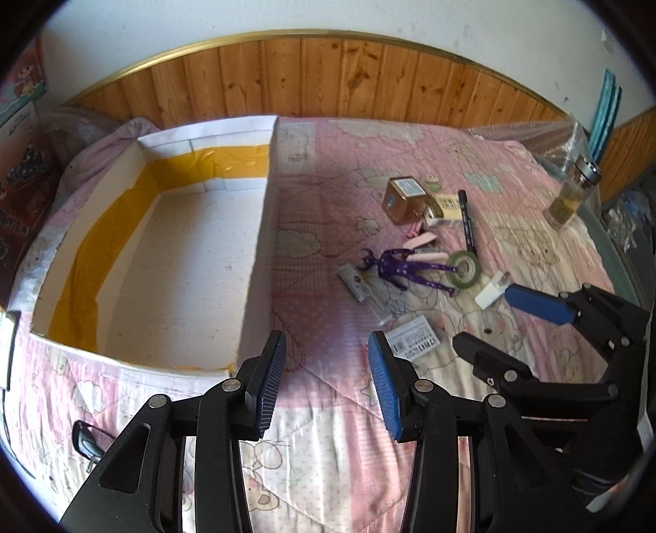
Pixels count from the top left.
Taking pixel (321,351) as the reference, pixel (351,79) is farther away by 20.7 centimeters.
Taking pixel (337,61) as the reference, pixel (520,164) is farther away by 11.1 centimeters.
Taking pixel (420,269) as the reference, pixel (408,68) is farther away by 11.5 centimeters.
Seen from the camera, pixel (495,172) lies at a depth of 46.9 centimeters.
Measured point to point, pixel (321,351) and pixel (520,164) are 74.6 centimeters apart.
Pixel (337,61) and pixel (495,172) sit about 44.3 centimeters from each other.
